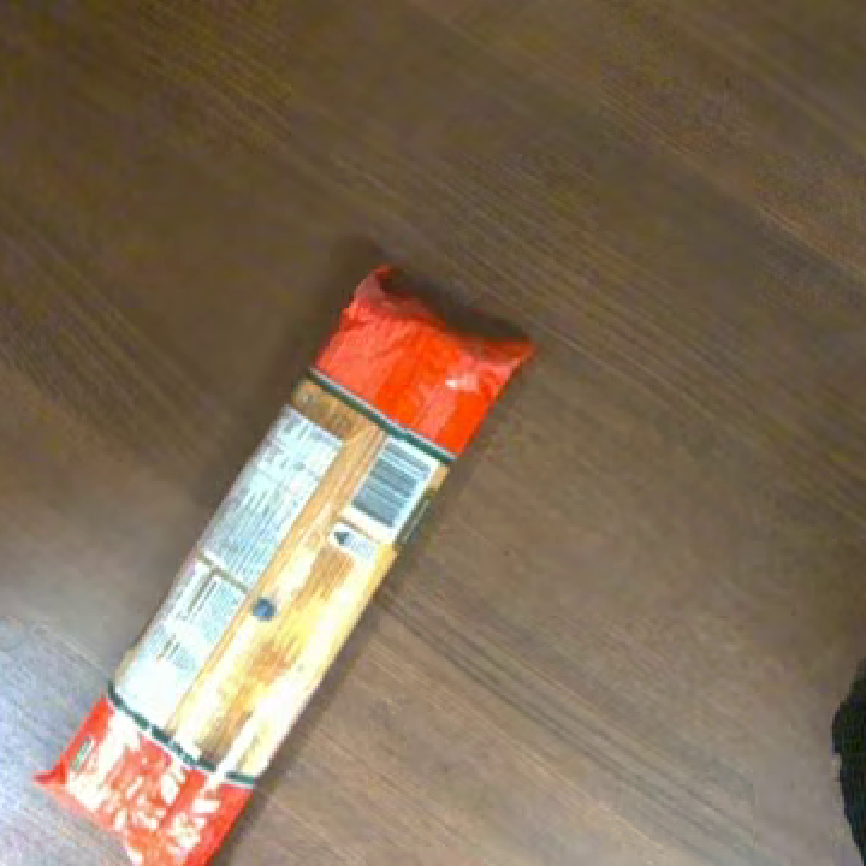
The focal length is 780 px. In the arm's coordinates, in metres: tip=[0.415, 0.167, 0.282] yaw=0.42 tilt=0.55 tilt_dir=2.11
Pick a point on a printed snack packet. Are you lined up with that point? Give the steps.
Printed snack packet: at (313, 520)
Going straight down, the gripper lands at: (488, 554)
Gap right in the image ≈ -0.080 m
Gap up in the image ≈ 0.017 m
Image right, in the arm's axes = (cos(yaw), sin(yaw)) = (cos(0.42), sin(0.42)) = (0.913, 0.408)
Image up, in the arm's axes = (-sin(yaw), cos(yaw)) = (-0.408, 0.913)
Move = gap right × image right + gap up × image up = -0.080 × (0.913, 0.408) + 0.017 × (-0.408, 0.913) = (-0.080, -0.017) m
Target = tip + move = (0.415, 0.167) + (-0.080, -0.017) = (0.335, 0.150) m
Distance to move = √((-0.080)² + (-0.017)²) = 0.082 m
Lined up (within 0.02 m)? 0.082 ≥ 0.02, so no
